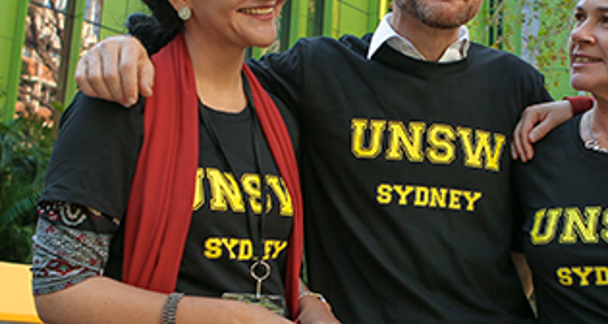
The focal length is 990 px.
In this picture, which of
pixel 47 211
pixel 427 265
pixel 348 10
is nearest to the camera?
pixel 47 211

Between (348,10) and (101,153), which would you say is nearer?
(101,153)

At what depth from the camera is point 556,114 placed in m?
2.85

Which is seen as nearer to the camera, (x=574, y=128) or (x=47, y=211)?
(x=47, y=211)

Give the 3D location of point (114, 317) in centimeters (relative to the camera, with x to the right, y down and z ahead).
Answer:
(-38, 32, 211)

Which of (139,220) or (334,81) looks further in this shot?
(334,81)

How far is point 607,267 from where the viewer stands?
8.20ft

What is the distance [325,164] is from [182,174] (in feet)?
2.11

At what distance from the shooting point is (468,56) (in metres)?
2.98

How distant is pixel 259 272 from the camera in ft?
7.60

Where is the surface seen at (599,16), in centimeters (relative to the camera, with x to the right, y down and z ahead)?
(86, -43, 282)

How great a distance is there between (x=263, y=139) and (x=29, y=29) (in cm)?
2064

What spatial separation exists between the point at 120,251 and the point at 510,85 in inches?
52.2

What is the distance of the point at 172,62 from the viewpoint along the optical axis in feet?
7.92

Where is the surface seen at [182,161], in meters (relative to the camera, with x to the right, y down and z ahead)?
(-0.26, 0.00, 2.25)

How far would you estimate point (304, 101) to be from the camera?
2.84 m

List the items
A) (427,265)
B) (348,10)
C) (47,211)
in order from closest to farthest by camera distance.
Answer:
(47,211) < (427,265) < (348,10)

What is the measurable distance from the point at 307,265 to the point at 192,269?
0.61m

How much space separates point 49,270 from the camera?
2.15 m

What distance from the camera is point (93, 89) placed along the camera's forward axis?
220 cm

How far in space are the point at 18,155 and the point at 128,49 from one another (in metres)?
15.1

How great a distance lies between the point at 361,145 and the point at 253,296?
64cm

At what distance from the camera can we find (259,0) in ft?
8.00
